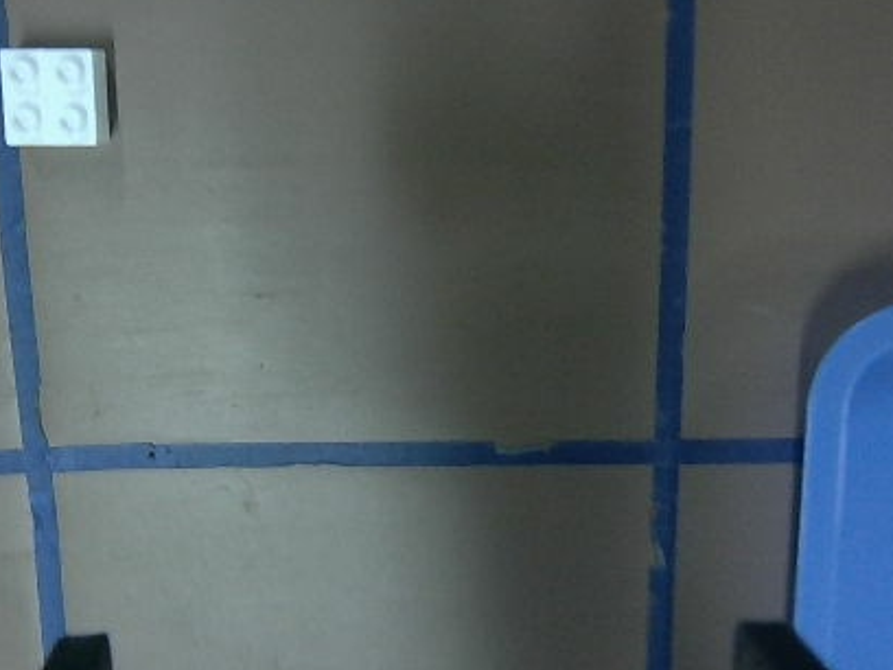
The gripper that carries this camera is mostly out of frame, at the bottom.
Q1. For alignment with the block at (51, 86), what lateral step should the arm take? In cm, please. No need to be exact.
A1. Looks like 12 centimetres left.

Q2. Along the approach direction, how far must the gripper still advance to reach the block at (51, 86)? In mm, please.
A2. Still 216 millimetres.

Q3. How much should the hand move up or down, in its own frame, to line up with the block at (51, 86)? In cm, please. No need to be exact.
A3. You'd move 11 centimetres up.

